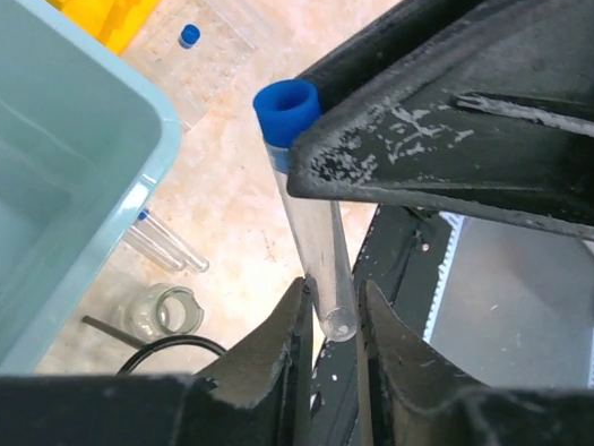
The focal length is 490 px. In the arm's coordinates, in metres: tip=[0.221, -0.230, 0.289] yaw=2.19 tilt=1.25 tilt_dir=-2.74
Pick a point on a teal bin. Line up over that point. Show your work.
Teal bin: at (15, 135)
Where the gripper would land: (183, 335)
Gap right in the picture ≈ -0.104 m
Gap up in the picture ≈ 0.138 m
Picture right, in the arm's axes = (cos(yaw), sin(yaw)) = (cos(2.19), sin(2.19)) = (-0.580, 0.814)
Picture up, in the arm's axes = (-sin(yaw), cos(yaw)) = (-0.814, -0.580)
Move = gap right * picture right + gap up * picture up = -0.104 * (-0.580, 0.814) + 0.138 * (-0.814, -0.580) = (-0.052, -0.165) m
Goal = tip + move = (0.221, -0.230) + (-0.052, -0.165) = (0.169, -0.395) m
Distance to move = sqrt((-0.052)^2 + (-0.165)^2) = 0.173 m
Lined up before the move (within 0.02 m)? 0.173 >= 0.02, so no
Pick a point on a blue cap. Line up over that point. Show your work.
Blue cap: at (285, 101)
Where the gripper would land: (183, 335)
Gap right in the picture ≈ -0.043 m, after correcting for the viewing angle (in raw pixels, the point is right of the landing spot)
Gap up in the picture ≈ 0.026 m
Picture right, in the arm's axes = (cos(yaw), sin(yaw)) = (cos(2.19), sin(2.19)) = (-0.580, 0.814)
Picture up, in the arm's axes = (-sin(yaw), cos(yaw)) = (-0.814, -0.580)
Move = gap right * picture right + gap up * picture up = -0.043 * (-0.580, 0.814) + 0.026 * (-0.814, -0.580) = (0.004, -0.050) m
Goal = tip + move = (0.221, -0.230) + (0.004, -0.050) = (0.225, -0.280) m
Distance to move = sqrt(0.004^2 + (-0.050)^2) = 0.050 m
Lined up before the move (within 0.02 m)? 0.050 >= 0.02, so no
